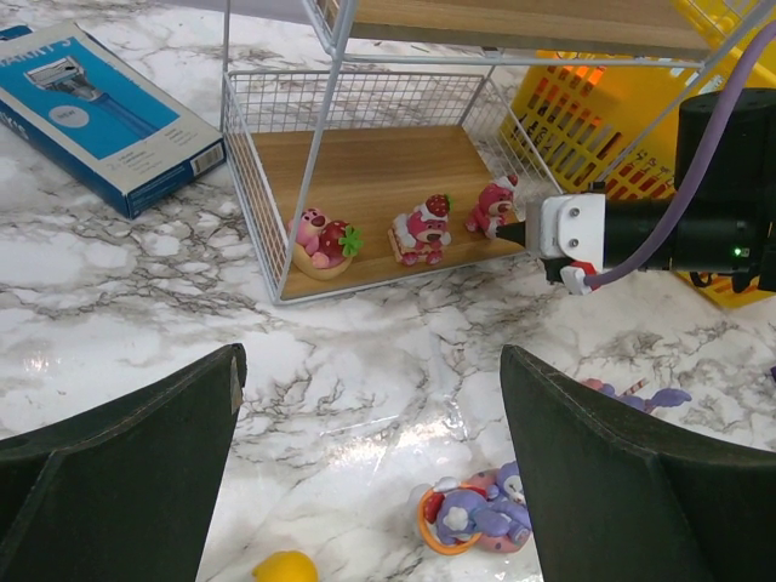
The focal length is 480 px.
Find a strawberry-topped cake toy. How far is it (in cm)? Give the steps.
Position in the image: (418, 235)
Edge pixels: (391, 229), (448, 229)
Span in the image = 448 − 391 = 57 px
True span ≈ 5.3 cm
Distance = focal length × true span ÷ span in the image = 480 × 5.3 ÷ 57 = 44.6 cm
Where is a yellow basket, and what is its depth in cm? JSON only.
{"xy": [580, 114], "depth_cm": 53.5}
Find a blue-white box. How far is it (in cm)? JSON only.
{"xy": [74, 100], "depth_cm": 41.3}
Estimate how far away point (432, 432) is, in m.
0.40
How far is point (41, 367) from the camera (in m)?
0.33
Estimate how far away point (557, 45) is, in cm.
27.7
